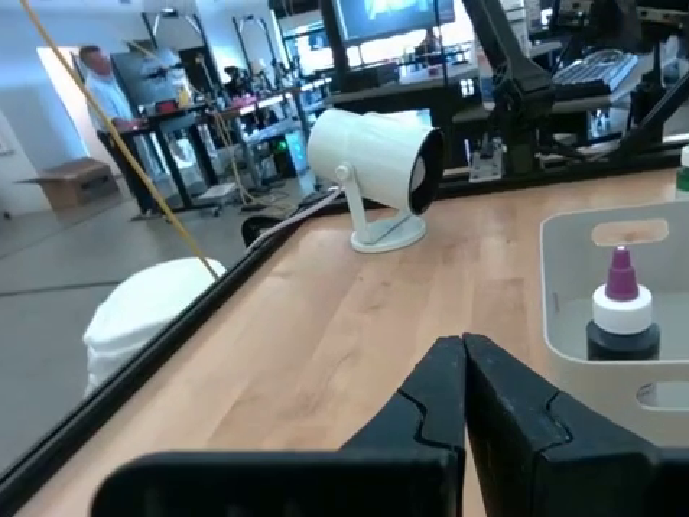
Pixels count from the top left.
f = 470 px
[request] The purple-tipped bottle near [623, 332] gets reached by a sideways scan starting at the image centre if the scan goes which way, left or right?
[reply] right
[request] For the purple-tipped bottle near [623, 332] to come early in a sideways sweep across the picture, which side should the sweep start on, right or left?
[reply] right
